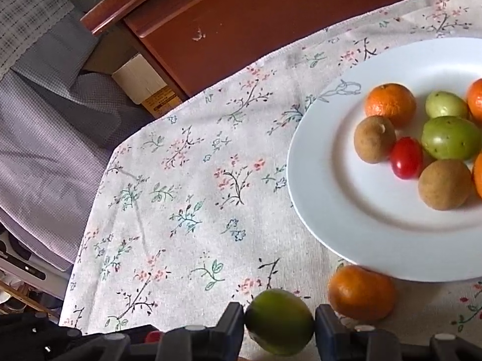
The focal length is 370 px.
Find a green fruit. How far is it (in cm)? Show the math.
Location: (279, 328)
Edge pixels: (259, 345), (300, 299)
Span in pixels = √((300 − 259)² + (345 − 299)²) = 62 px
Real span ≈ 2.4 cm
Distance = focal length × real span ÷ span in pixels = 370 × 2.4 ÷ 62 = 14.3 cm
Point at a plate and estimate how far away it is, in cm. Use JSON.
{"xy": [332, 209], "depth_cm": 21.3}
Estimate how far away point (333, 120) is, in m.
0.259
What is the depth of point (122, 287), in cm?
29.9
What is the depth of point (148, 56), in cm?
37.3
